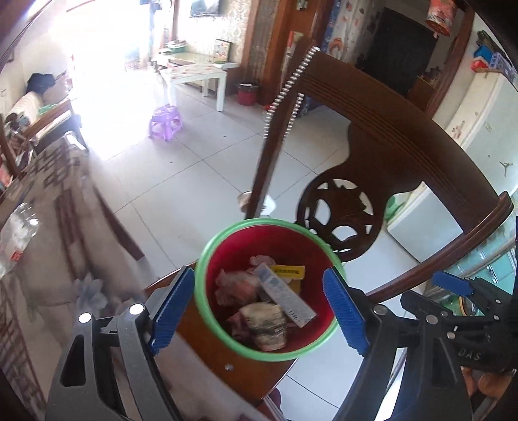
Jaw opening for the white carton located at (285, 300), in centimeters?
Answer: 3.9 cm
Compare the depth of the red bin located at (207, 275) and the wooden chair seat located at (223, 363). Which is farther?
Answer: The wooden chair seat
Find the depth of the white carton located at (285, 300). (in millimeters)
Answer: 332 mm
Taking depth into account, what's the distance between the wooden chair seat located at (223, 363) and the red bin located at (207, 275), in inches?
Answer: 11.5 in
